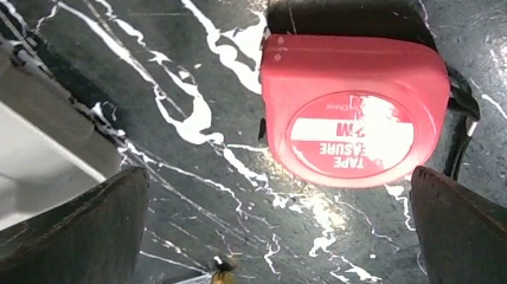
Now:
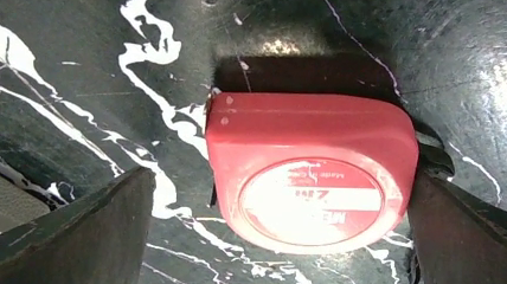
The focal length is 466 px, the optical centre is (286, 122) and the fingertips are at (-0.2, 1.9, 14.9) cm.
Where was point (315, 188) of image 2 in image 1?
[355, 121]
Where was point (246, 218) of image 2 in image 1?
[291, 149]
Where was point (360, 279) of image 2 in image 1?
[374, 216]
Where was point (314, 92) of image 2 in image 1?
[358, 35]
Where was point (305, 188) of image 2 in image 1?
[346, 121]
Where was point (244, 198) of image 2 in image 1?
[291, 129]
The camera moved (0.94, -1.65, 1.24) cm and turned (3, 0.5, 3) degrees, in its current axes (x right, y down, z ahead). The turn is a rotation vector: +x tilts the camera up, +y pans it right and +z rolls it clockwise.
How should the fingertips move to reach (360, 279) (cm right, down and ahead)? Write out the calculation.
In image 1: (374, 216)
Lens distortion: small
With the camera's turn undone = (374, 216) rotated by (-3, -0.5, -3) degrees = (376, 237)
Parallax in y = 237 - 279 = -42 px
Pixels from centre = 237 - 122 = 115 px
Depth = (focal length × move down - pixels from centre × move ahead) / parallax = (466 × (-1.65) - 115 × 1.24) / (-42) = (-768.9 - 142.6) / (-42) = -911.5 / (-42) = 21.7 cm
Right of the camera = (x - centre x) × depth / focal length = (360 - 286) × 21.7 / 466 = 3.4 cm
Down from the camera = (y - centre y) × depth / focal length = (279 - 122) × 21.7 / 466 = 7.3 cm
From the fingertips = (right, down, depth) - fingertips = (3.4, 7.3, 21.7) - (-0.2, 1.9, 14.9) = (3.6, 5.4, 6.8) cm
Would closing now pinch that exact spot? no
